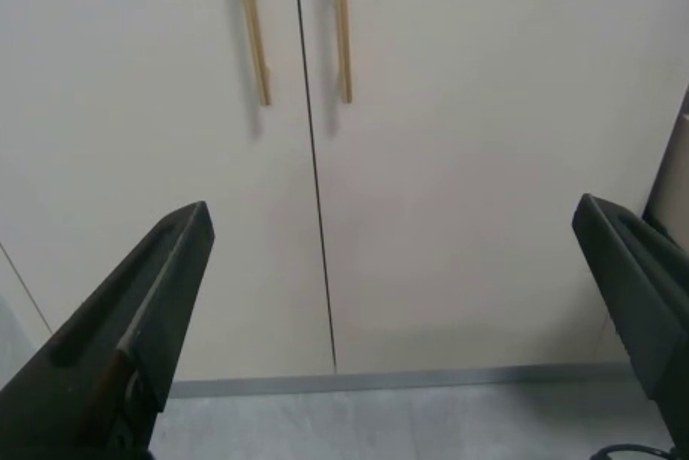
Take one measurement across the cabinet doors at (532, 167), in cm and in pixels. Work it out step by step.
Physical size ≈ 40.4 cm
Edge pixels: (318, 167), (658, 167)
Size in pixels = 658 − 318 = 340 px
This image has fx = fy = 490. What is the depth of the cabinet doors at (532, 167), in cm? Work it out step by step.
Distance from the camera = focal length × physical size / size in pixels = 490 × 40.4 / 340 = 58.2 cm
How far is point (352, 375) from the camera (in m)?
0.790
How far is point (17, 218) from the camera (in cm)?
55.5
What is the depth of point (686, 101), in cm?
53.5
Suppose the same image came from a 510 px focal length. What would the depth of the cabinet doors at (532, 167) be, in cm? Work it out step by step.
Distance from the camera = focal length × physical size / size in pixels = 510 × 40.4 / 340 = 60.6 cm
